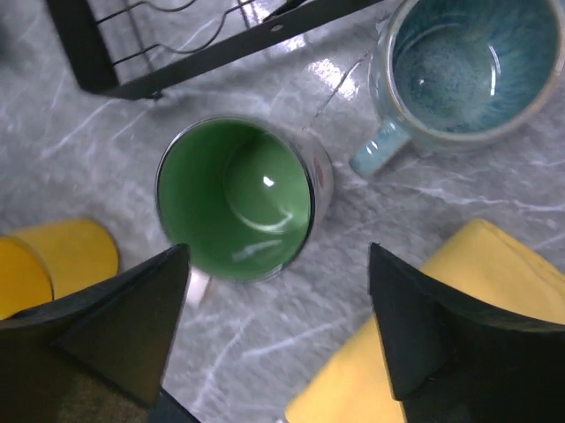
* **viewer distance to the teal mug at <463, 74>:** 255 mm.
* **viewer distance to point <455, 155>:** 274 mm.
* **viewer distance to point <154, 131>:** 326 mm.
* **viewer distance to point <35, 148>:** 359 mm.
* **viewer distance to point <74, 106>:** 339 mm.
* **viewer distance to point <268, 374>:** 351 mm.
